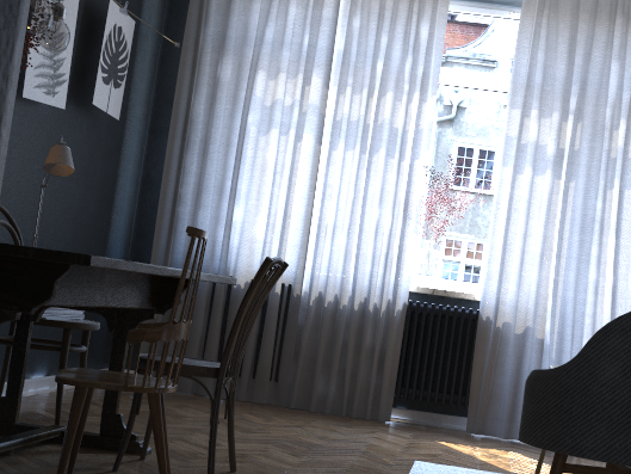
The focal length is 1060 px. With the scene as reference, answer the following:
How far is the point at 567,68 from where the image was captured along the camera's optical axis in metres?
6.26

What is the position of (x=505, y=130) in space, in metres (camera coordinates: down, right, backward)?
(-0.64, 1.15, -6.34)

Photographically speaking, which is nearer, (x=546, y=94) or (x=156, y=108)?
(x=546, y=94)

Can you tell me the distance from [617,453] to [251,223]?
13.0 ft

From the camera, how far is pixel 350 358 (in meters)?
6.33

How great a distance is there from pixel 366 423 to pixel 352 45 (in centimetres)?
229

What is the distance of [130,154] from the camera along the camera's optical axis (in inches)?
261

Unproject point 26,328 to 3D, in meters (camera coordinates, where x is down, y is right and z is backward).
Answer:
(0.36, -1.12, -4.27)

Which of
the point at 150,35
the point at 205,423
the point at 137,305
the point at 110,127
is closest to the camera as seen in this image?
the point at 137,305

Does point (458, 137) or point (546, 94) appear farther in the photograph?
point (458, 137)

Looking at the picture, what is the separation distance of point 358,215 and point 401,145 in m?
0.50

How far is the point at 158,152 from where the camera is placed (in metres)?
6.85

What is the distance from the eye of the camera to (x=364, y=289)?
6395 mm

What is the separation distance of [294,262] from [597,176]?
6.24ft

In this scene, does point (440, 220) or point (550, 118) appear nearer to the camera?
point (550, 118)

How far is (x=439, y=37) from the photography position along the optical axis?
6.44 meters

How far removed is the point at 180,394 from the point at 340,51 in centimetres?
229

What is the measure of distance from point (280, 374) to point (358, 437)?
1095mm

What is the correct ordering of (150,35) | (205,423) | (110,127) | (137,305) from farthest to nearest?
(150,35)
(110,127)
(205,423)
(137,305)

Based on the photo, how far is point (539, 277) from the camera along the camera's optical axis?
6205 mm

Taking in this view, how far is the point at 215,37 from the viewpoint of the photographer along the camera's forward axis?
665 cm

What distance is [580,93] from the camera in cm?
623

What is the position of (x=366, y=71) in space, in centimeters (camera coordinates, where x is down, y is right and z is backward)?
(-101, 32, -650)
